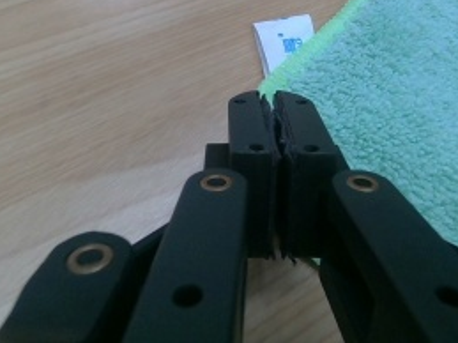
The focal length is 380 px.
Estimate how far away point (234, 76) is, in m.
0.12
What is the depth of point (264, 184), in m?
0.08
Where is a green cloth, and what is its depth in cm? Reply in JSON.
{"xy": [457, 71], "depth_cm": 12.3}
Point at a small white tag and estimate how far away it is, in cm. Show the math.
Location: (282, 34)
Opposite edges: (258, 49), (307, 40)
Apparent span = √((307 - 258)² + (49 - 40)²) = 50 px
True span ≈ 1.6 cm
Distance = focal length × true span / apparent span = 380 × 1.6 / 50 = 12.2 cm
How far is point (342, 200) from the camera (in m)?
0.07
